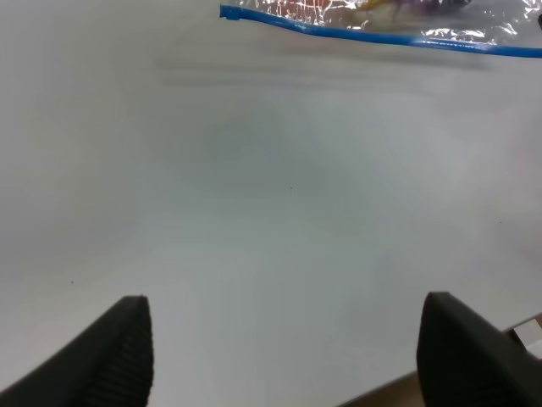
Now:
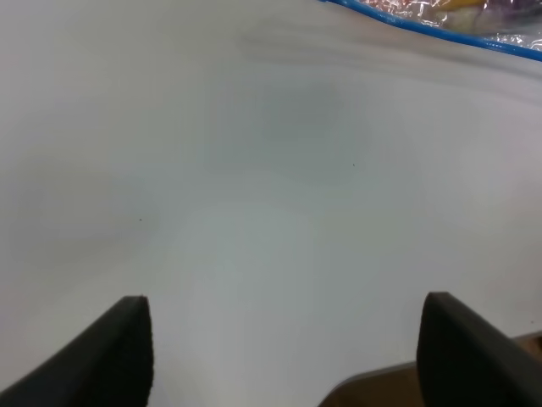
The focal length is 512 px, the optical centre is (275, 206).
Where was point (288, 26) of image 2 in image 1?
[204, 40]
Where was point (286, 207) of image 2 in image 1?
[226, 244]
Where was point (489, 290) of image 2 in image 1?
hidden
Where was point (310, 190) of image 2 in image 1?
[249, 222]
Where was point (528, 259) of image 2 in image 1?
[475, 266]
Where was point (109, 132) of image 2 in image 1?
[19, 185]
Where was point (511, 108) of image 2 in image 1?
[441, 105]
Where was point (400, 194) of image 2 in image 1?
[342, 213]
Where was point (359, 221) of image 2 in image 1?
[304, 249]
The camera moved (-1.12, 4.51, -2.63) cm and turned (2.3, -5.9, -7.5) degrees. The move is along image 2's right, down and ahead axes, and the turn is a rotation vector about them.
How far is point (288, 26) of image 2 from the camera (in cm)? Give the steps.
Match in image 1: (204, 40)
Lens distortion: small
Without the rotation = (204, 40) rotated by (-2.3, 5.9, 7.5) degrees = (278, 59)
Shift in y = 59 − 26 = 33 px
Pixels from centre = 59 − 206 = -147 px
Depth = (focal length × move down − pixels from centre × move ahead) ÷ shift = (512 × 4.51 − (-147) × (-2.63)) ÷ 33 = (2309.12 − 386.61) ÷ 33 = 1922.51 ÷ 33 = 58.3 cm
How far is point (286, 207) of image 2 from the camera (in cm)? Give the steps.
Match in image 1: (226, 244)
Lens distortion: small
Without the rotation = (226, 244) rotated by (-2.3, 5.9, 7.5) degrees = (273, 261)
Shift in y = 261 − 207 = 54 px
Pixels from centre = 261 − 206 = 55 px
Depth = (focal length × move down − pixels from centre × move ahead) ÷ shift = (512 × 4.51 − 55 × (-2.63)) ÷ 54 = (2309.12 − (-144.65)) ÷ 54 = 2453.77 ÷ 54 = 45.4 cm
